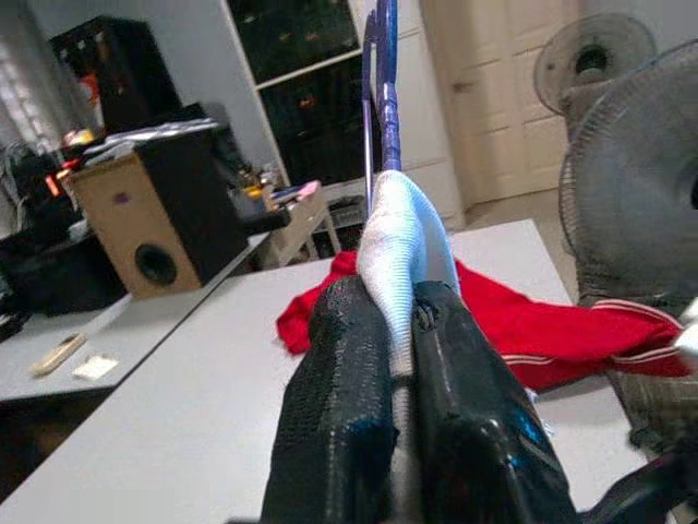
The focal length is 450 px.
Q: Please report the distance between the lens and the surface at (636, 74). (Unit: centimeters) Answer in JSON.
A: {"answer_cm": 73}
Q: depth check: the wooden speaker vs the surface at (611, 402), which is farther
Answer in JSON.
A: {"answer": "wooden speaker"}
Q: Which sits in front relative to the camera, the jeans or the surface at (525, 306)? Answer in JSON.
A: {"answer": null}
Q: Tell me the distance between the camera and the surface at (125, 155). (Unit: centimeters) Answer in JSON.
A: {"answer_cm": 91}
